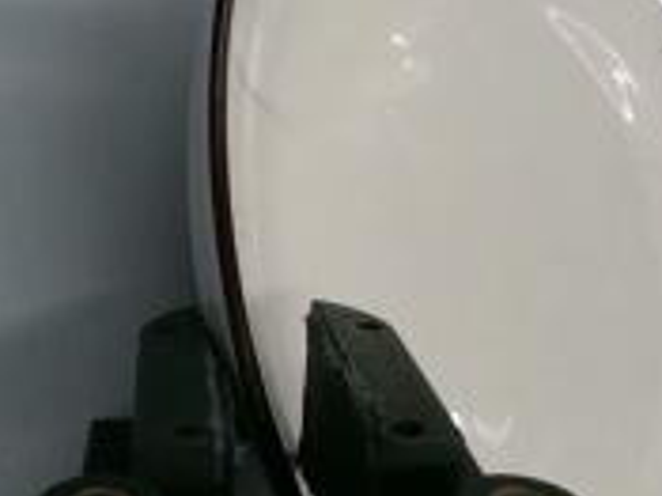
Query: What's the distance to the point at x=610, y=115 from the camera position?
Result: 23.6 cm
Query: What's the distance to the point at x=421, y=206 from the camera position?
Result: 20.0 cm
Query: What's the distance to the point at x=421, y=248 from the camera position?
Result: 19.9 cm
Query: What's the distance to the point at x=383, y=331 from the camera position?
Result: 11.2 cm
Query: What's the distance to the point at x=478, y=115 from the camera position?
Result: 21.1 cm
